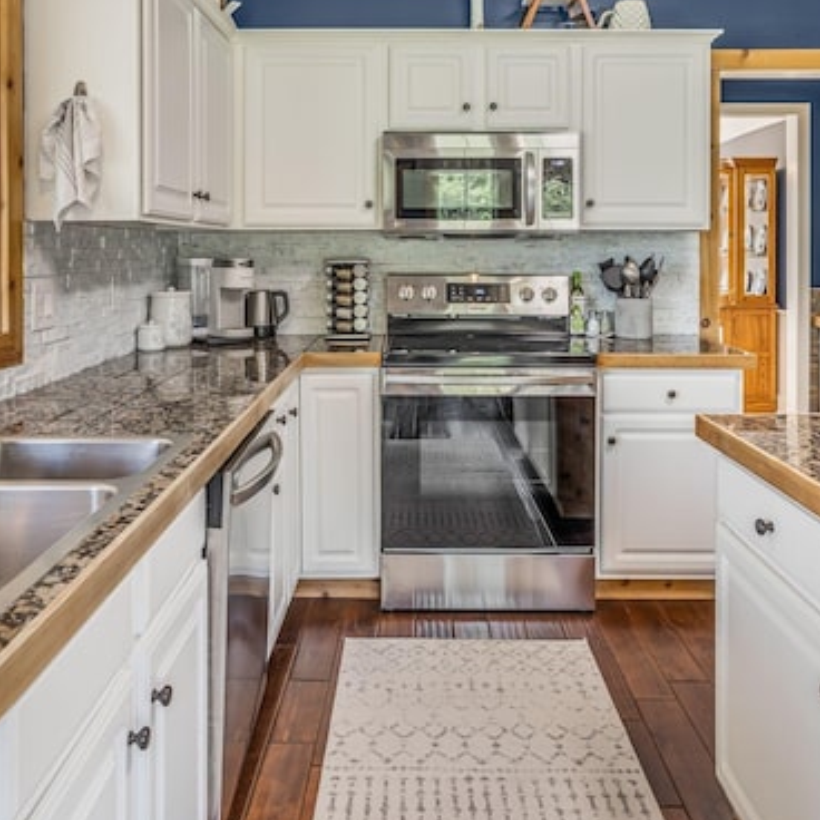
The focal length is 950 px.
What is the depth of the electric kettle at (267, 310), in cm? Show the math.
Endpoints: (267, 288), (267, 338)
Real size ≈ 20.2 cm
Size in the image = 338 − 288 = 50 px
Depth = focal length × real size ÷ size in the image = 950 × 20.2 ÷ 50 = 383.8 cm
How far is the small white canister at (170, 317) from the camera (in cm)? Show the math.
Endpoints: (170, 287), (170, 347)
Real size ≈ 22.0 cm
Size in the image = 347 − 287 = 60 px
Depth = focal length × real size ÷ size in the image = 950 × 22.0 ÷ 60 = 348.3 cm
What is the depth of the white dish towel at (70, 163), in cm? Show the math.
Endpoints: (77, 81), (77, 209)
Real size ≈ 31.6 cm
Size in the image = 209 − 81 = 128 px
Depth = focal length × real size ÷ size in the image = 950 × 31.6 ÷ 128 = 234.5 cm
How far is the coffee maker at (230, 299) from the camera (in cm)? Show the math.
Endpoints: (231, 257), (227, 341)
Real size ≈ 32.4 cm
Size in the image = √((231 − 227)² + (341 − 257)²) = 84 px
Depth = focal length × real size ÷ size in the image = 950 × 32.4 ÷ 84 = 366.4 cm
